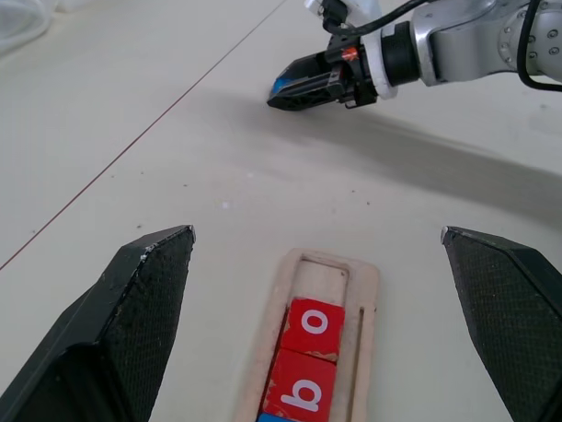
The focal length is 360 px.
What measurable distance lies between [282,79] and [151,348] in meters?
0.295

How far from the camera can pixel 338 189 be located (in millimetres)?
282

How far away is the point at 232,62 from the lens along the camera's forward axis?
363mm

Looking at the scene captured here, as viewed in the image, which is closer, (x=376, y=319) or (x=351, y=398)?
(x=351, y=398)

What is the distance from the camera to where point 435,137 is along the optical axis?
0.327 m

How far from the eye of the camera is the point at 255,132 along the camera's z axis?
12.40 inches

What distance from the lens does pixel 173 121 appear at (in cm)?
31.1

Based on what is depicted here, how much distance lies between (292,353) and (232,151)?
0.172 metres

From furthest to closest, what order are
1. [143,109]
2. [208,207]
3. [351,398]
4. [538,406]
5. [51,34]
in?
[51,34]
[143,109]
[208,207]
[351,398]
[538,406]

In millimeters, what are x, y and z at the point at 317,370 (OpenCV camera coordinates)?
(19, 81, 183)

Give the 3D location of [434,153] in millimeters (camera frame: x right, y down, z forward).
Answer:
(134, -50, 313)

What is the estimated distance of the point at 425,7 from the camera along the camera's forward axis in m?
0.251

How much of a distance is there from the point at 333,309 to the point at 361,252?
0.054m

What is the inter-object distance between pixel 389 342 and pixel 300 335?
53mm

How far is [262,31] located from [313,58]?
13.5 centimetres

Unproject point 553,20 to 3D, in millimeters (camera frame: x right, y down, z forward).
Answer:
(165, -116, 215)

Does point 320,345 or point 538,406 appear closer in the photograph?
point 538,406

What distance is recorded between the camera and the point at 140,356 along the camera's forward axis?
68 mm

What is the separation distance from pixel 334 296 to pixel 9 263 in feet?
0.649

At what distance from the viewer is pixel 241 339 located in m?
0.204

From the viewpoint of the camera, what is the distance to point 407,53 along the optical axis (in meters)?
0.261

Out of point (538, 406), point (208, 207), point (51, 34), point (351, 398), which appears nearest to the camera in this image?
point (538, 406)

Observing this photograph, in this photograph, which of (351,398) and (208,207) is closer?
(351,398)
